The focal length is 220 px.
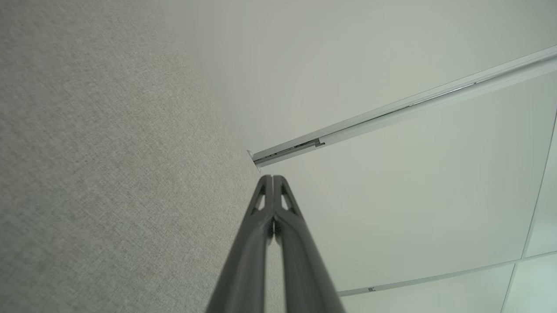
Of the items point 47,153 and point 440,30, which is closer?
point 47,153

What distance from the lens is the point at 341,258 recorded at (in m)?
1.104

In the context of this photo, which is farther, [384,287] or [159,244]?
[384,287]

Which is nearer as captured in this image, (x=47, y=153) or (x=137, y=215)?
(x=47, y=153)

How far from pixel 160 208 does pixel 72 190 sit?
0.218 feet

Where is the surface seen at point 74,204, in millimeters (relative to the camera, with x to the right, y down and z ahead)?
(-127, 30, 127)

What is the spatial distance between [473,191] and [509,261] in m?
0.600

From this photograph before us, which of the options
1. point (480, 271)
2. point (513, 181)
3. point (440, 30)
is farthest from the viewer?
point (480, 271)

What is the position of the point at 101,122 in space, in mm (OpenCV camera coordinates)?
(-138, -26, 163)

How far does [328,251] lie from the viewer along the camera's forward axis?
1082 mm

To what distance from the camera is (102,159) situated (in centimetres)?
15.3

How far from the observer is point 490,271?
1.086 m

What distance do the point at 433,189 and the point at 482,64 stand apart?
1.570 ft

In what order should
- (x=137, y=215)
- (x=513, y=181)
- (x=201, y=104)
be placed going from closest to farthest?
(x=137, y=215) < (x=201, y=104) < (x=513, y=181)

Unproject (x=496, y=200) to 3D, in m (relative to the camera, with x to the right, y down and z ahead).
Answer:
(0.936, 0.188, 0.873)

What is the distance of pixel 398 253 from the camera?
1061 mm

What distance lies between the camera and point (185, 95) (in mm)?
291

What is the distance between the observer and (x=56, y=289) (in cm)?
10.5

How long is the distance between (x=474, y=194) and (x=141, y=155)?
3.844ft

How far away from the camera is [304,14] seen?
59.6 cm

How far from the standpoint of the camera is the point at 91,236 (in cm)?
12.9

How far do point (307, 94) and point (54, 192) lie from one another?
0.664 metres

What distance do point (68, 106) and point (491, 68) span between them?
93.8 cm
